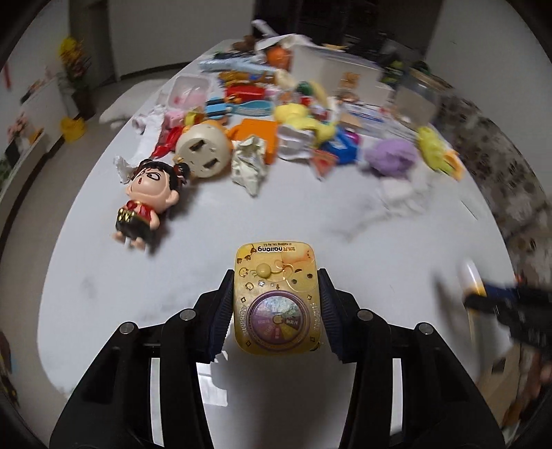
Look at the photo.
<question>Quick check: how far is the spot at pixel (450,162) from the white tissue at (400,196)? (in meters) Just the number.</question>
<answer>0.25</answer>
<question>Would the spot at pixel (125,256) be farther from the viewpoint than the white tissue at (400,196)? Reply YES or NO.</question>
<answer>NO</answer>
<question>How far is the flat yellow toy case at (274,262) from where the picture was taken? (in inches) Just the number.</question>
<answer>4</answer>
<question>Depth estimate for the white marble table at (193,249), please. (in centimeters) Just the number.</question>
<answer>19</answer>
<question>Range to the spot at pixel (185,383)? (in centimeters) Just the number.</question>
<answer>4</answer>
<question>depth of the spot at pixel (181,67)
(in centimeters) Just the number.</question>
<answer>249</answer>
